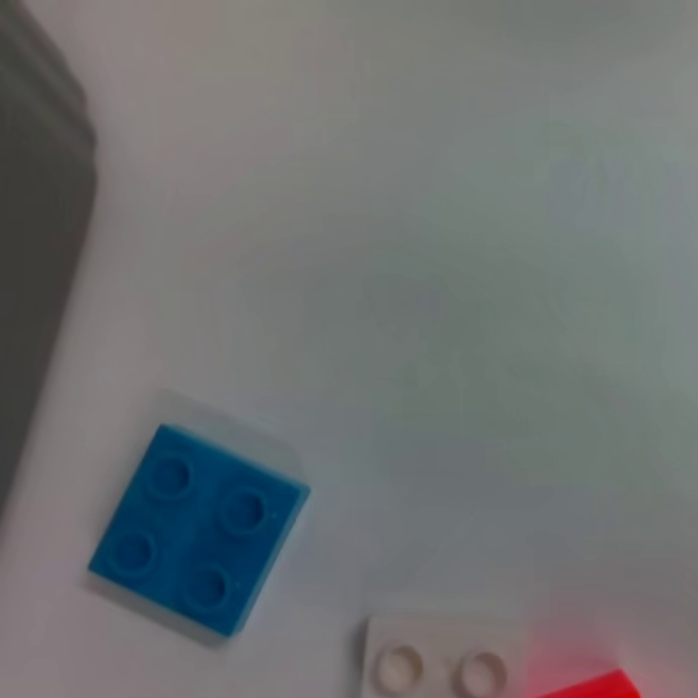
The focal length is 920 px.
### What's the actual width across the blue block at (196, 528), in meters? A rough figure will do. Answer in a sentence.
Width-wise, the blue block at (196, 528) comes in at 0.03 meters.

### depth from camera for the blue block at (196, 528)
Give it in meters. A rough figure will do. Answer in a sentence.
The estimated depth of the blue block at (196, 528) from the camera is 0.18 meters.

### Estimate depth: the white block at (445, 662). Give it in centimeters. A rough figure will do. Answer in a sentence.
Seen from the camera, the white block at (445, 662) lies at a depth of 18 centimeters.

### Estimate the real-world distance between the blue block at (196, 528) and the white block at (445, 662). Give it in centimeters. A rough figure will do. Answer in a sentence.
Between the blue block at (196, 528) and the white block at (445, 662), the distance is 5 centimeters.

